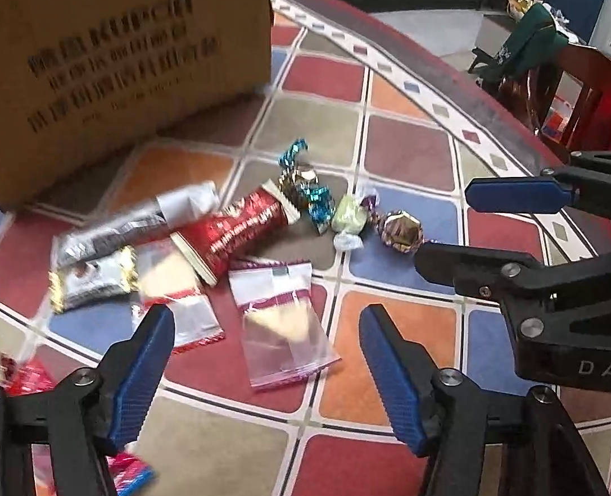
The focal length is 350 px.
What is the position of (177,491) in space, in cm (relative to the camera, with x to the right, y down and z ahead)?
(-5.3, 11.2, 12.0)

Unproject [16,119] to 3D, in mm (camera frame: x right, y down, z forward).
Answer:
(-163, -71, 134)

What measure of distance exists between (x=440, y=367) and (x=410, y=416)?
0.329ft

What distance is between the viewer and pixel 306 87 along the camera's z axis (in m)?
0.27

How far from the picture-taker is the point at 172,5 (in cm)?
15.3

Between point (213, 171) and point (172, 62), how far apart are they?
0.253ft

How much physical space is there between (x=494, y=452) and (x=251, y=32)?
299 mm

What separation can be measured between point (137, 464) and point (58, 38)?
0.710 ft

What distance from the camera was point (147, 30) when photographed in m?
0.15

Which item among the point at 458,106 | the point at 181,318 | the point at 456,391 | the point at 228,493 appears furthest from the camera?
the point at 458,106

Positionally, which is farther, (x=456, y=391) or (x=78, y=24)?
(x=78, y=24)

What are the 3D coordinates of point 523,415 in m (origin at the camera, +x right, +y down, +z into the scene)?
(0.055, 0.042, 0.066)

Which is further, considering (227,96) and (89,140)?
(227,96)

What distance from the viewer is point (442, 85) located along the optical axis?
29.1cm

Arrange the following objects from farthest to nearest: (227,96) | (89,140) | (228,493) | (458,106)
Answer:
(458,106) → (227,96) → (89,140) → (228,493)

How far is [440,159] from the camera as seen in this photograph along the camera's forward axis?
0.781 feet

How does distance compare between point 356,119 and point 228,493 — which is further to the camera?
point 356,119

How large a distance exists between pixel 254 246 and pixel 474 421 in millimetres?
146

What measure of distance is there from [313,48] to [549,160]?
255mm

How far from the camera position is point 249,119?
24.0 centimetres

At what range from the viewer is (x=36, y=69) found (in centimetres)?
12.5

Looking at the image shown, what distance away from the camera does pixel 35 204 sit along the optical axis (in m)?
0.19

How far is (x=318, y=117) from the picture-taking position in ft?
0.81
